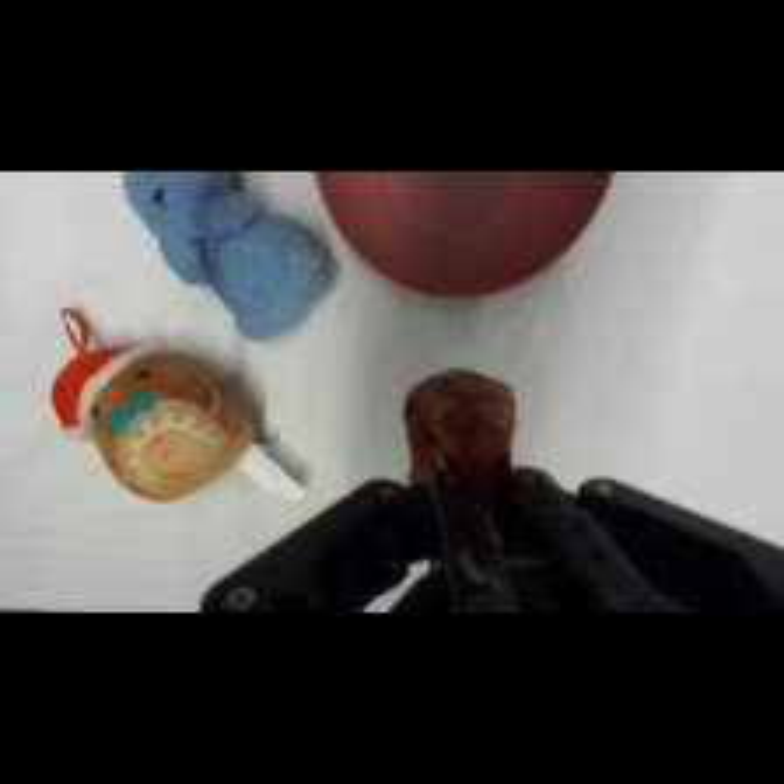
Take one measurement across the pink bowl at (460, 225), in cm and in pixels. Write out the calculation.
Physical span ≈ 14.5 cm
Opposite edges: (341, 234), (579, 234)
Span in pixels = 579 - 341 = 238 px
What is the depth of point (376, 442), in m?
0.356
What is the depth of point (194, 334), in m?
0.331
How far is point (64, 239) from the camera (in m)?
0.312
